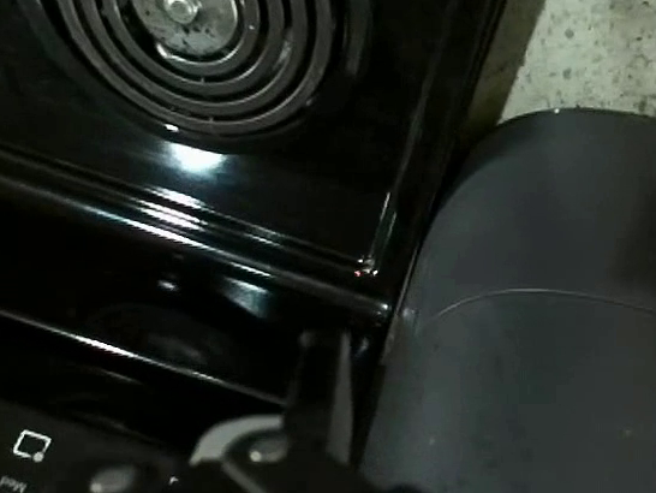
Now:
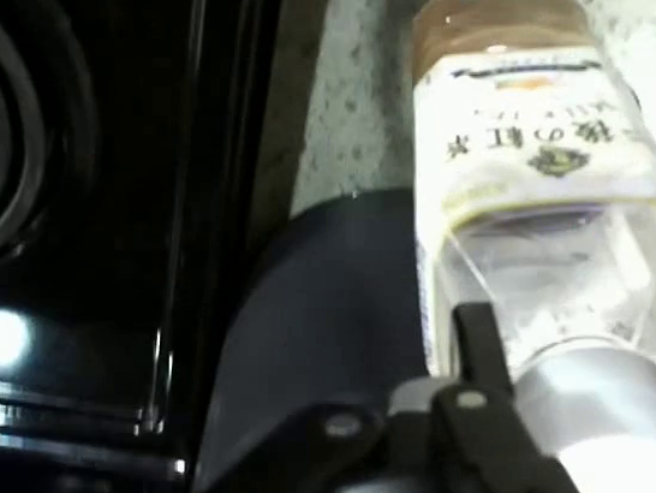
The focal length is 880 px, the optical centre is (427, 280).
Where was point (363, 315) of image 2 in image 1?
[555, 218]
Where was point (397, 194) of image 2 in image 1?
[591, 111]
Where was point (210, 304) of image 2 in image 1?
[431, 185]
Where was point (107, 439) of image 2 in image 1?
[333, 277]
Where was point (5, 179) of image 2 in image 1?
[296, 69]
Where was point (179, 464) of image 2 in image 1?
[384, 306]
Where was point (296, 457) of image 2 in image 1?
on the gripper
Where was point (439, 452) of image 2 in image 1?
on the gripper
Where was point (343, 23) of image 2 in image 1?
out of view
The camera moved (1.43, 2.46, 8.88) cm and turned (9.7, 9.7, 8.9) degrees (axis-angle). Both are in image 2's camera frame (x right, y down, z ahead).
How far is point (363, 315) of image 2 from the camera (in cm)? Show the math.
In image 1: (555, 218)
Lens distortion: small
With the camera's turn undone = (555, 218) rotated by (-9.7, -9.7, -8.9) degrees = (406, 360)
Parallax in y = 360 - 315 = 45 px
Pixels from centre = 360 - 280 = 80 px
Depth = (focal length * move down - pixels from centre * move ahead) / parallax = (880 * 2.46 - 80 * 8.88) / 45 = (2164.8 - 710.4) / 45 = 1454.4 / 45 = 32.3 cm
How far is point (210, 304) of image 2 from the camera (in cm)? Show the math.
In image 1: (431, 185)
Lens distortion: small
With the camera's turn undone = (431, 185) rotated by (-9.7, -9.7, -8.9) degrees = (278, 346)
Parallax in x = 278 - 210 = 68 px
Pixels from centre = 278 - 427 = -149 px
Depth = (focal length * move right - pixels from centre * move ahead) / parallax = (880 * 1.43 - (-149) * 8.88) / 68 = (1258.4 - (-1323.12)) / 68 = 2581.52 / 68 = 38.0 cm
